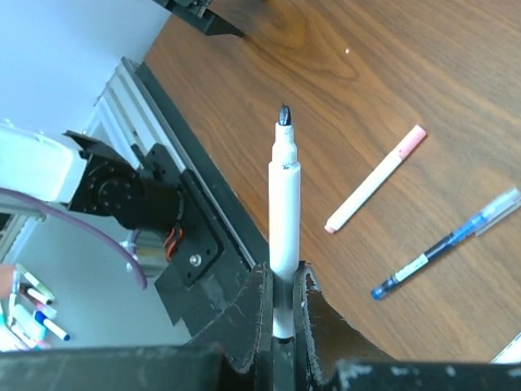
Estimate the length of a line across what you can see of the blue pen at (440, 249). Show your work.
Actual size ≈ 14.0 cm
Opposite edges: (374, 298), (520, 193)
Size in the image = √((520 − 374)² + (298 − 193)²) = 180 px
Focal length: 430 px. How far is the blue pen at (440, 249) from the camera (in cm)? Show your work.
Depth = focal length × actual size ÷ size in the image = 430 × 14.0 ÷ 180 = 33.4 cm
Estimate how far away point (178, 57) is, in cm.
59.9
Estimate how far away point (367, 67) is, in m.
0.410
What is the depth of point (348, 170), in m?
0.407
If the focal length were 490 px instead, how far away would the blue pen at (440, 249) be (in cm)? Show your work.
Depth = focal length × actual size ÷ size in the image = 490 × 14.0 ÷ 180 = 38.1 cm
